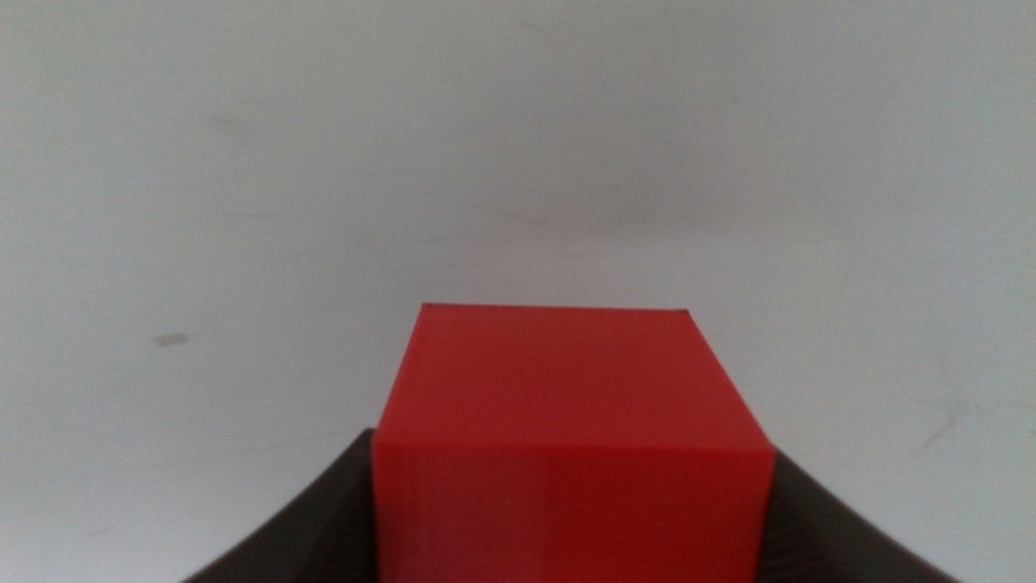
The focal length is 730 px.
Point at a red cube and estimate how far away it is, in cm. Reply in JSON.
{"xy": [573, 451], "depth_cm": 8.5}
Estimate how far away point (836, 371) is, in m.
0.187
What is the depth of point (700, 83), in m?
0.162
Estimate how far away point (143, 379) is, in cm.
18.3
